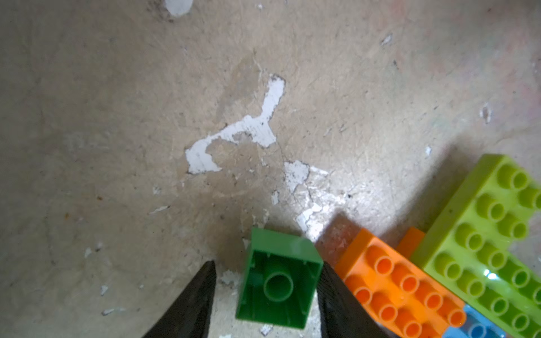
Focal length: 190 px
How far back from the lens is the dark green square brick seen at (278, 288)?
9 cm, roughly.
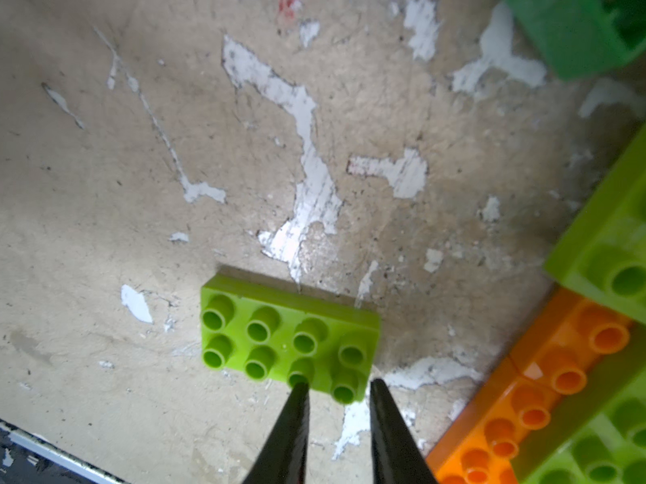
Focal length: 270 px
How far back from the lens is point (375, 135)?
8 cm, roughly.
